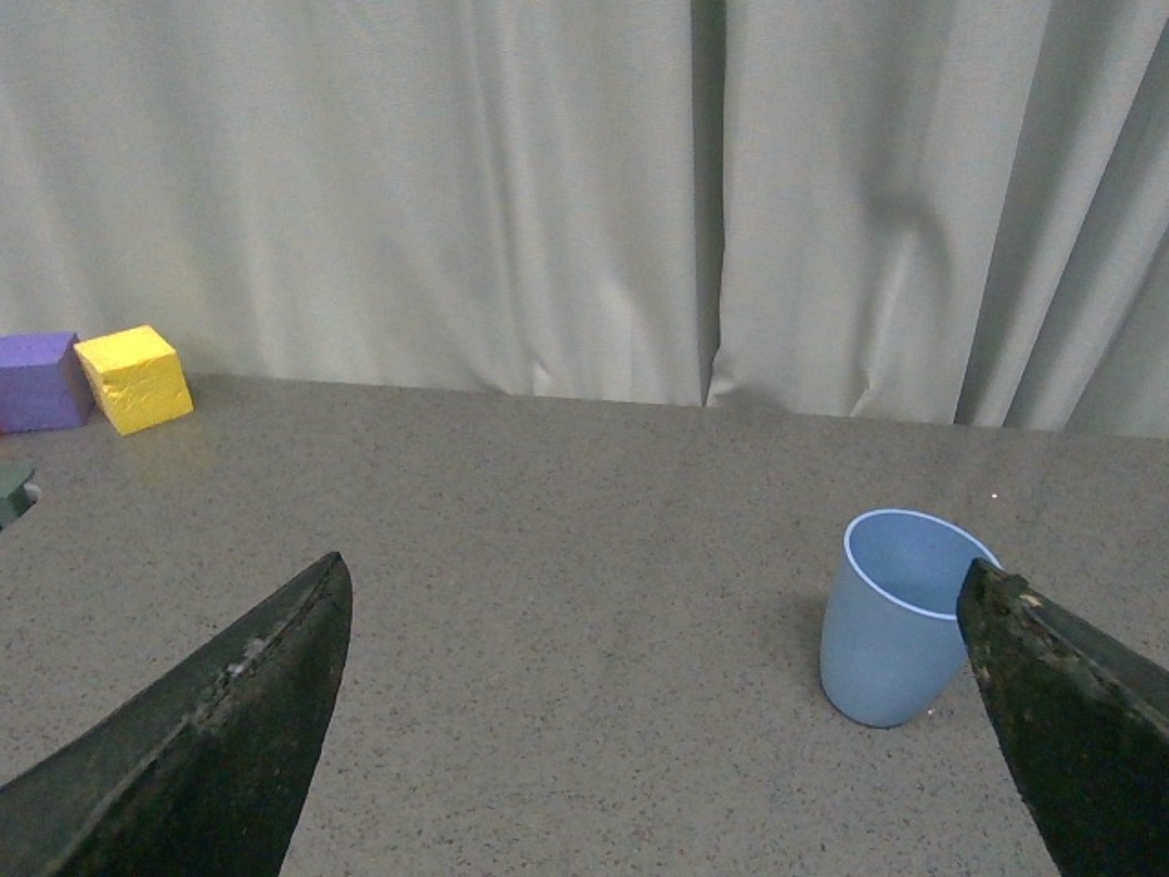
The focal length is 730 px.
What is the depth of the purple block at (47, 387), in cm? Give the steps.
Real size ≈ 8.2 cm
Edges: (47, 333), (47, 430)
Size in pixels = 430 - 333 = 97 px
Depth = focal length × real size / size in pixels = 730 × 8.2 / 97 = 61.7 cm
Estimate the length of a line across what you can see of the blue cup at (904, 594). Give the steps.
Real size ≈ 11.8 cm
Edges: (859, 723), (932, 516)
Size in pixels = √((932 - 859)² + (723 - 516)²) = 219 px
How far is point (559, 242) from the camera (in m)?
0.604
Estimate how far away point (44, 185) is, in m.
0.595
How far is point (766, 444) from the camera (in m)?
0.647
